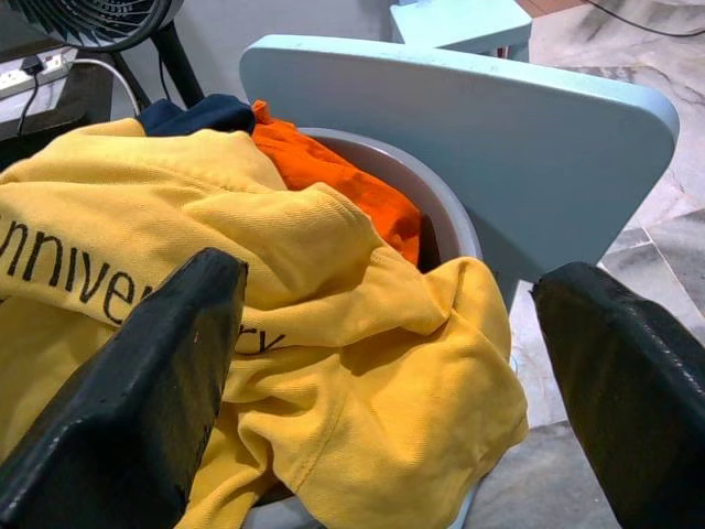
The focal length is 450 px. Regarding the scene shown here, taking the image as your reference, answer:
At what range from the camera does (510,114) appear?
12.68 inches

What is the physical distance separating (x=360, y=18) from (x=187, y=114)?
44.17 inches

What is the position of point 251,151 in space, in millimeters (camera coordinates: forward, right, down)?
(274, -62, -67)

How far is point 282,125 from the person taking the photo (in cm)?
37.0

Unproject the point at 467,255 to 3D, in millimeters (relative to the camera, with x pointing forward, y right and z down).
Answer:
(300, 78, -3)

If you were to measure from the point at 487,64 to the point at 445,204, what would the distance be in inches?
4.16

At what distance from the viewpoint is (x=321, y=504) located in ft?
0.668

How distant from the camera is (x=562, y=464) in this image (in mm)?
760

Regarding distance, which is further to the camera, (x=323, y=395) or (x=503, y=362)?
(x=503, y=362)

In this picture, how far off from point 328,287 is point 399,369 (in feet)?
0.190

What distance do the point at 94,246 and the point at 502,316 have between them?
0.725 feet

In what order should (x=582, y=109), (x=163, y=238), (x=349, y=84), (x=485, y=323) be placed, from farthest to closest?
(x=349, y=84)
(x=582, y=109)
(x=485, y=323)
(x=163, y=238)

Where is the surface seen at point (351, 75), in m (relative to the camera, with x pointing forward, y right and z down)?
(0.372, 0.000, -0.154)

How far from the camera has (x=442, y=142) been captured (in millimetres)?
366

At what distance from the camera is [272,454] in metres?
0.215

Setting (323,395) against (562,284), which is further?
(323,395)

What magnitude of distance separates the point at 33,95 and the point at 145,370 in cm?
107.4

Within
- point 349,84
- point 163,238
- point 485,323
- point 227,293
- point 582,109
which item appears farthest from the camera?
point 349,84

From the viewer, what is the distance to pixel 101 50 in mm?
596

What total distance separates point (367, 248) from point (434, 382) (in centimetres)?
8.0

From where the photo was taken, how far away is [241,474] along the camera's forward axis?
0.214m

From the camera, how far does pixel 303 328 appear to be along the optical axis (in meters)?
0.224

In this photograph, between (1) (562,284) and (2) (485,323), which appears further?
(2) (485,323)
